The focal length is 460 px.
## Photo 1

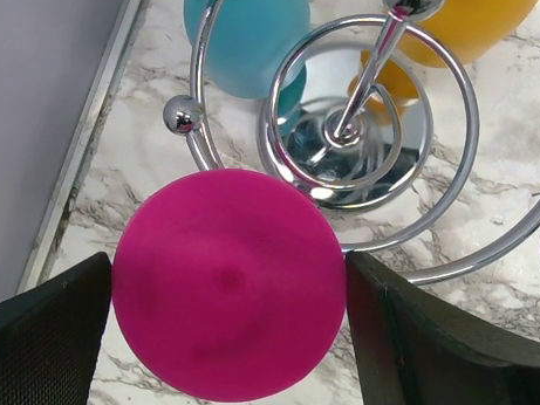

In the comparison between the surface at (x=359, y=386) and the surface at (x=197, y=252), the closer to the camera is the surface at (x=197, y=252).
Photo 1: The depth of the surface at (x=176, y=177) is 0.411 meters.
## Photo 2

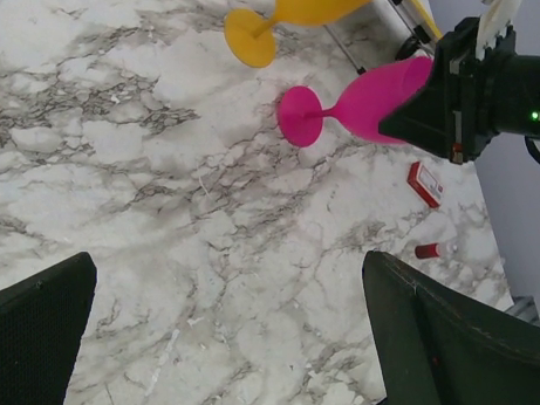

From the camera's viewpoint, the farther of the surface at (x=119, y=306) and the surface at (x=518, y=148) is the surface at (x=518, y=148).
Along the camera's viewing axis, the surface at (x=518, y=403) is 0.067 meters out.
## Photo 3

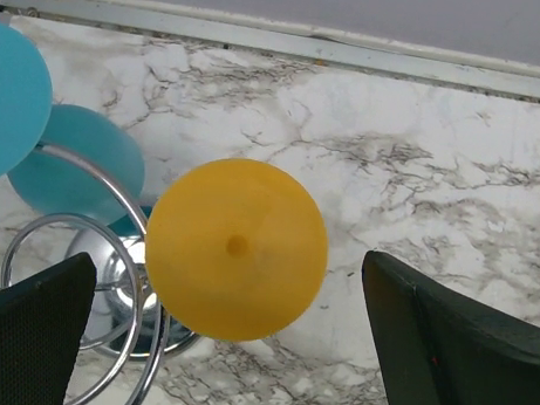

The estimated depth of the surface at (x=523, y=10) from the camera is 0.393 meters.
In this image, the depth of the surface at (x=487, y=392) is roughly 0.076 meters.
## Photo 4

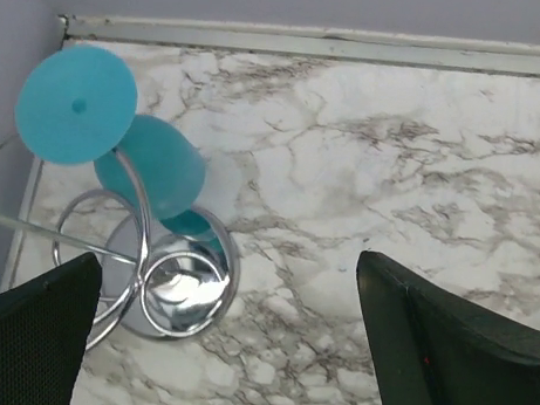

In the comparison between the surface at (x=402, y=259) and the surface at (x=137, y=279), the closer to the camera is the surface at (x=137, y=279).
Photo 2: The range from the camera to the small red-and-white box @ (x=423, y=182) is 0.696 meters.
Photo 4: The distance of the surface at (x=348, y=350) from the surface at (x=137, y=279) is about 0.273 meters.
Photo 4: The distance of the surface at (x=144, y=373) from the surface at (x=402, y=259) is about 0.287 meters.
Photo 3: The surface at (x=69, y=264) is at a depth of 0.127 meters.
